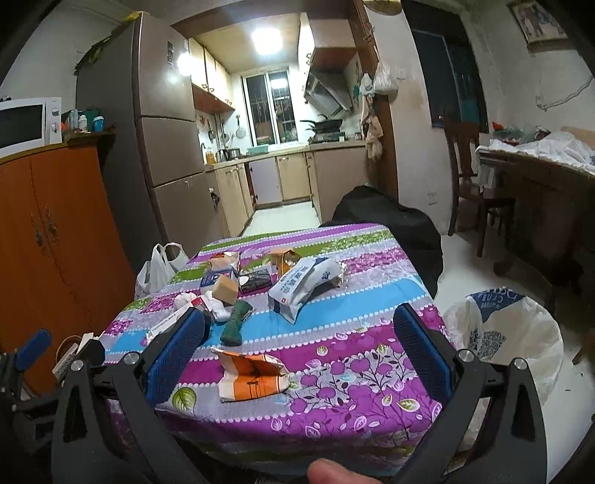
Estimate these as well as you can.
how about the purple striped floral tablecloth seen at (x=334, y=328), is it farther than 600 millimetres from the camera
no
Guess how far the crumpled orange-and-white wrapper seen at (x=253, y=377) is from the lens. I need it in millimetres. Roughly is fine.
232 millimetres
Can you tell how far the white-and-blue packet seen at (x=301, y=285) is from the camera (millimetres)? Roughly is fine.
351 millimetres
